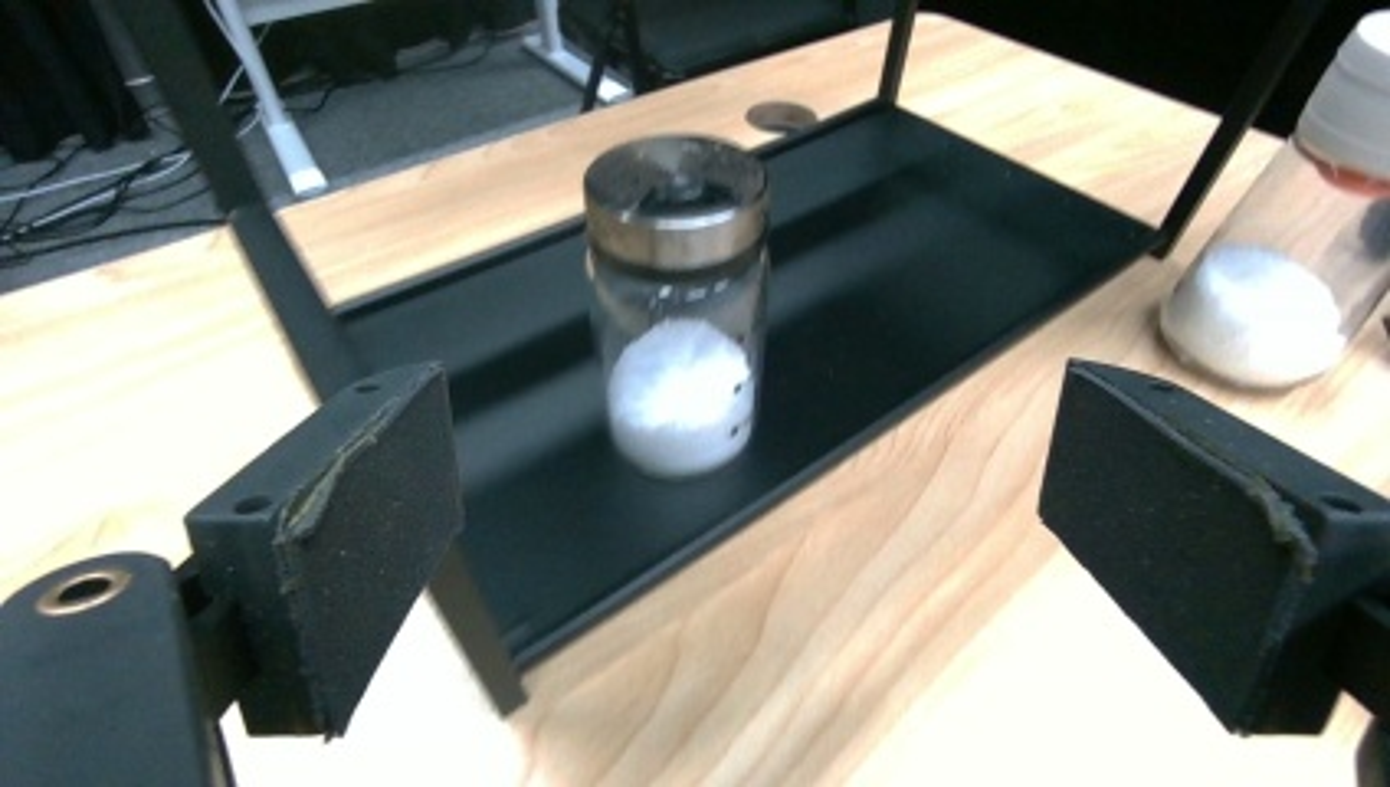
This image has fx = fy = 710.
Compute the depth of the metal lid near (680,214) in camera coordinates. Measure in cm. Approx. 19.7 centimeters
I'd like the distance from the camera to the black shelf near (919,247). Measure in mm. Approx. 372 millimeters
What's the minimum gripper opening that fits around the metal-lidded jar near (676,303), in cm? Approx. 5.5 centimeters
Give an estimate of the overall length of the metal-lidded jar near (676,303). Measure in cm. Approx. 11.7 centimeters
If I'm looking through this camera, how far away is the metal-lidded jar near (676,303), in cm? Approx. 21.4 centimeters
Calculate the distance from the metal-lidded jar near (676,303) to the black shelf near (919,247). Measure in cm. Approx. 20.7 centimeters
